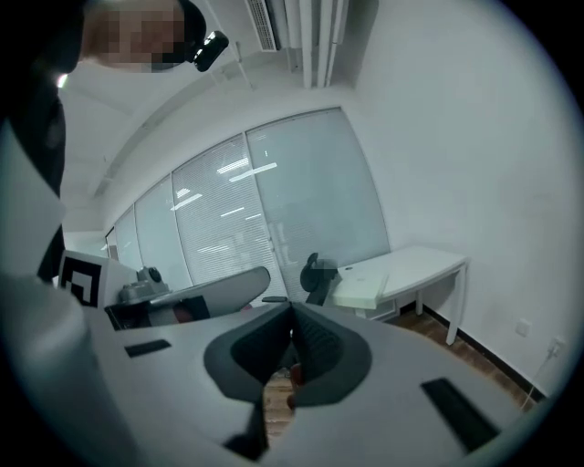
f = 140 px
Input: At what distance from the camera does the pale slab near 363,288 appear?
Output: I'd estimate 623 millimetres.
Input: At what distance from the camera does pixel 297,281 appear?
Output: I'd estimate 1284 millimetres.
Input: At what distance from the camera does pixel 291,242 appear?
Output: I'd estimate 1270 millimetres.
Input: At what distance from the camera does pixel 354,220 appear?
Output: I'd estimate 1219 millimetres.
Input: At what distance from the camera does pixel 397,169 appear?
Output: I'd estimate 1113 millimetres.
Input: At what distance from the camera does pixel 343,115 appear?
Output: I'd estimate 1164 millimetres.
